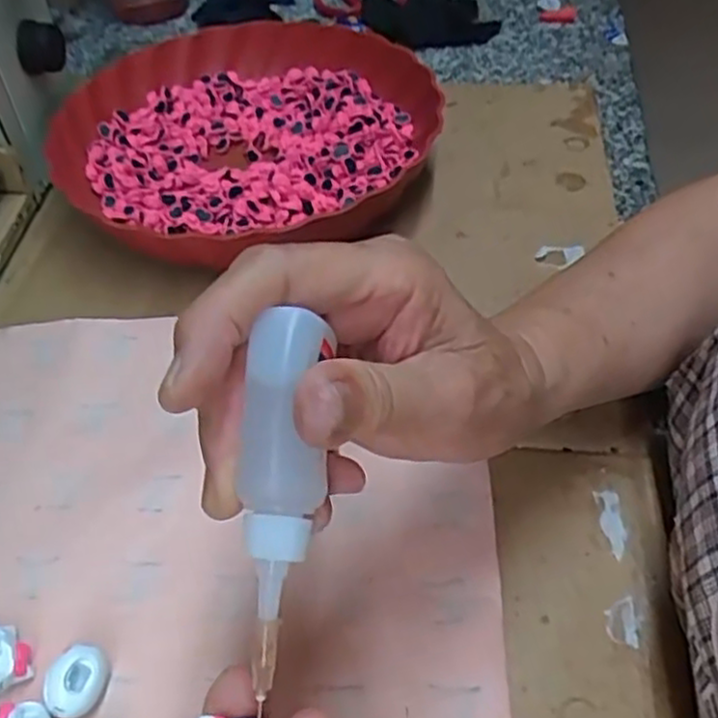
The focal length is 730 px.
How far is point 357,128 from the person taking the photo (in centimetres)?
48.9

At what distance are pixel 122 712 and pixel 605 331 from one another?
0.776 ft

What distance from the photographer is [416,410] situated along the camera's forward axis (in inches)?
7.72

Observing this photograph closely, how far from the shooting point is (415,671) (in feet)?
0.920

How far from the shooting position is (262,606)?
0.178 meters

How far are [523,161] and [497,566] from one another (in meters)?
0.297

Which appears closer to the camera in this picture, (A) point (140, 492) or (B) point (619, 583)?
(B) point (619, 583)

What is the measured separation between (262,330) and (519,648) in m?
0.182

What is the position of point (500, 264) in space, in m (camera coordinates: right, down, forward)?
(0.084, -0.056, 0.436)

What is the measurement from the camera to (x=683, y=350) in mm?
311

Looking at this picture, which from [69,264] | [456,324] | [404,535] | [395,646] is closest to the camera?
[456,324]

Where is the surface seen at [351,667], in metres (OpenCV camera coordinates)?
(-0.003, 0.120, 0.285)

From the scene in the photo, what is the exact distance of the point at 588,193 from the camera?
18.91 inches

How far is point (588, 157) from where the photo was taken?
50.2 cm

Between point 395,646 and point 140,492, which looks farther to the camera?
point 140,492

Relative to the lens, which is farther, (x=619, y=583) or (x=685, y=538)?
(x=619, y=583)

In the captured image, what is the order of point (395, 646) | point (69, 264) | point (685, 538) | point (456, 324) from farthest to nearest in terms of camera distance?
1. point (69, 264)
2. point (395, 646)
3. point (685, 538)
4. point (456, 324)

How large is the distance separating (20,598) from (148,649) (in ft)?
0.204

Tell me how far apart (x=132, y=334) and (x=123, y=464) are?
8.5 cm

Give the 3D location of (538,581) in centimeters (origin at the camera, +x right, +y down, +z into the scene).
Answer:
(7.4, 9.2, 30.6)

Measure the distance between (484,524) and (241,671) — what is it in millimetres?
157

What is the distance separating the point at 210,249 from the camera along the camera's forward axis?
0.391m

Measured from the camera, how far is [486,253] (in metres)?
0.442
